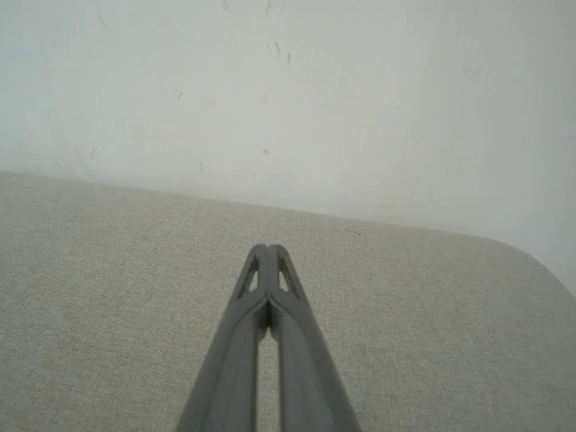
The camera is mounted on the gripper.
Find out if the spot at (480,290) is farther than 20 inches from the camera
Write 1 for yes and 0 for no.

0

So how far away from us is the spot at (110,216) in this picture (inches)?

The spot at (110,216) is at a depth of 14.5 inches.

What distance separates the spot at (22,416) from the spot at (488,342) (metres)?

In the real scene, the spot at (22,416) and the spot at (488,342) are separated by 0.379 metres, point to point.

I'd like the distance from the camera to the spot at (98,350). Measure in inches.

The depth of the spot at (98,350) is 8.5 inches.

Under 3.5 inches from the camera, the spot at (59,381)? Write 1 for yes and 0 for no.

0

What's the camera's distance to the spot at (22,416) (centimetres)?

The distance between the lens and the spot at (22,416) is 17.6 centimetres.

